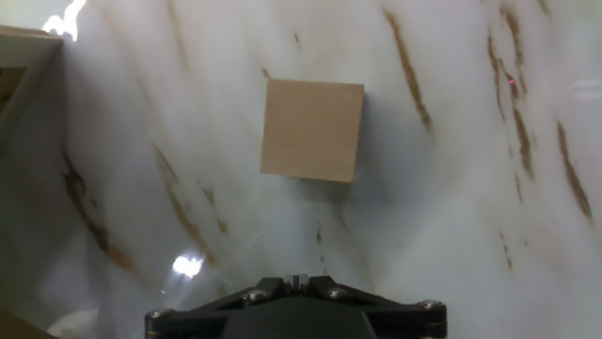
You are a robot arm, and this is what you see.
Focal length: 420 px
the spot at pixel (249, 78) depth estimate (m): 0.320
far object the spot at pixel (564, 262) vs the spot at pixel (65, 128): spot at pixel (65, 128)
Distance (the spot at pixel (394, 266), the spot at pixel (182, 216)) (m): 0.169
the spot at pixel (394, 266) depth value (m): 0.317
